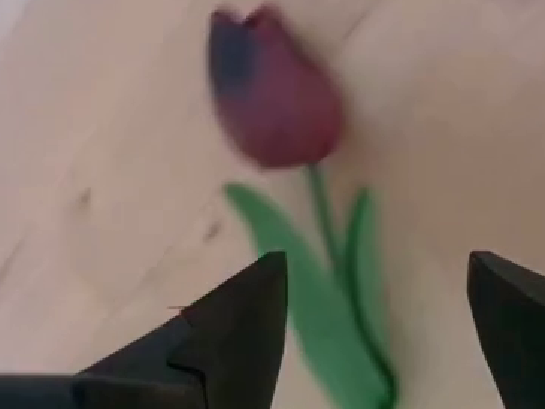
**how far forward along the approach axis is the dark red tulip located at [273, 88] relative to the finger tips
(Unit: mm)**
approx. 27 mm

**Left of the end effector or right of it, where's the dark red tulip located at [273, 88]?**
left

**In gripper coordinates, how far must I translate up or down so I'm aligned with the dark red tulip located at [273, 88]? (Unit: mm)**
up by 39 mm

